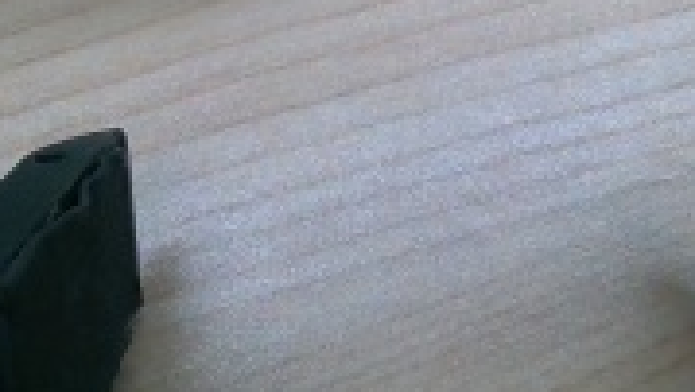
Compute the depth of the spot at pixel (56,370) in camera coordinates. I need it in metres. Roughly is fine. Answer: 0.07 metres
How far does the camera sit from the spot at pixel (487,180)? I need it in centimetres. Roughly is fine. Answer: 11 centimetres
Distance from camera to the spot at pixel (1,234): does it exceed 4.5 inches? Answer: no
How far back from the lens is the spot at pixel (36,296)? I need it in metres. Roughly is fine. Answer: 0.07 metres
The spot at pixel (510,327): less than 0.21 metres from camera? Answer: yes
